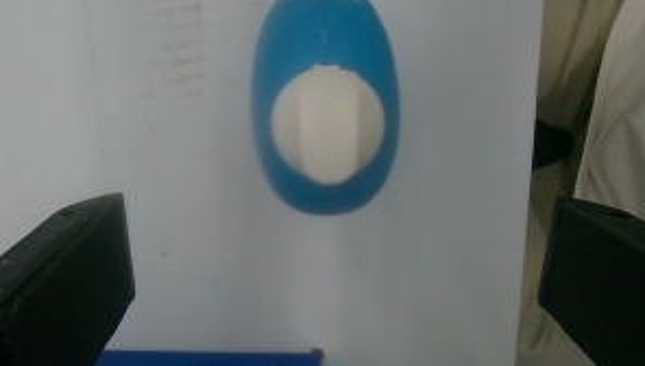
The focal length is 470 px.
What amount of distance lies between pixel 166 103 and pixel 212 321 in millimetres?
173

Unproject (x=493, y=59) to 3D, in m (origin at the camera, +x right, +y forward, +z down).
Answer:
(0.119, 0.340, -0.086)

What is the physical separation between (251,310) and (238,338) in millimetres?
27

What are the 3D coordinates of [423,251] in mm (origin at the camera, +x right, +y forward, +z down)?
(75, 361, 52)

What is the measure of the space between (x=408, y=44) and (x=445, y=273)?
0.560ft

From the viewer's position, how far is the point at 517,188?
355 millimetres

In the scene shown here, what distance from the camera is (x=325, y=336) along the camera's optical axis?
37.2cm

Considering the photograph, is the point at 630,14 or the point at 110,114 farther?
the point at 630,14

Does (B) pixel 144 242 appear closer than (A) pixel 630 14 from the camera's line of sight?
Yes

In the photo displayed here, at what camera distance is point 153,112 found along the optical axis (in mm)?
340

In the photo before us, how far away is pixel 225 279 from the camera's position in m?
0.363

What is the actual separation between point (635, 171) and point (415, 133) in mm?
233

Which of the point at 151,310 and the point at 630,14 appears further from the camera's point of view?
the point at 630,14

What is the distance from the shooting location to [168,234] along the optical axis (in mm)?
356

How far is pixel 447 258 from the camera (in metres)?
0.362

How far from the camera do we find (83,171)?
34.6 centimetres

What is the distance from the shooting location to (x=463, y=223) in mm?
358
